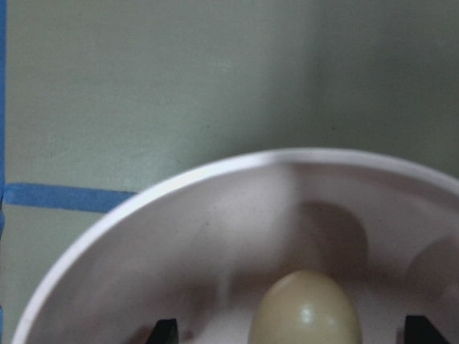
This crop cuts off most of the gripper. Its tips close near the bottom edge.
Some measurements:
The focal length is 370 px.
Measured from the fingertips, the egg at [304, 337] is 0.03 metres away.
